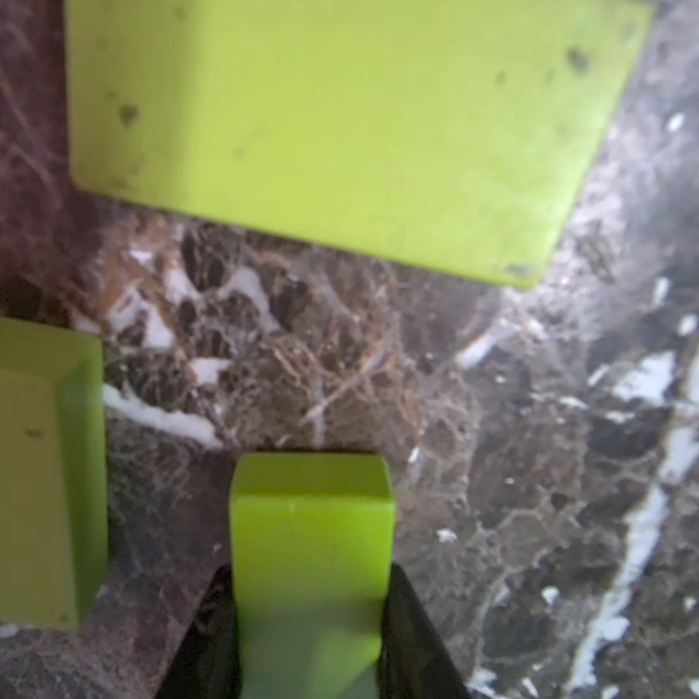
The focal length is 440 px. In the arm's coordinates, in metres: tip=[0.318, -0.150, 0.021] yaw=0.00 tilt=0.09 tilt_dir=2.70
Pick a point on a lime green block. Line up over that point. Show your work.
Lime green block: at (310, 570)
Spot straight below the gripper: (312, 587)
Offset right in the picture ≈ 0.000 m
Offset up in the picture ≈ 0.019 m
Picture right, in the arm's axes = (cos(yaw), sin(yaw)) = (cos(0.00), sin(0.00)) = (1.000, 0.000)
Picture up, in the arm's axes = (-sin(yaw), cos(yaw)) = (0.000, 1.000)
Move = offset right · picture right + offset up · picture up = 0.000 · (1.000, 0.000) + 0.019 · (0.000, 1.000) = (0.000, 0.019) m
New position = tip + move = (0.318, -0.150) + (0.000, 0.019) = (0.318, -0.131) m
Distance to move = √(0.000² + 0.019²) = 0.019 m
Lined up to begin with (within 0.02 m)? 0.019 < 0.02, so yes
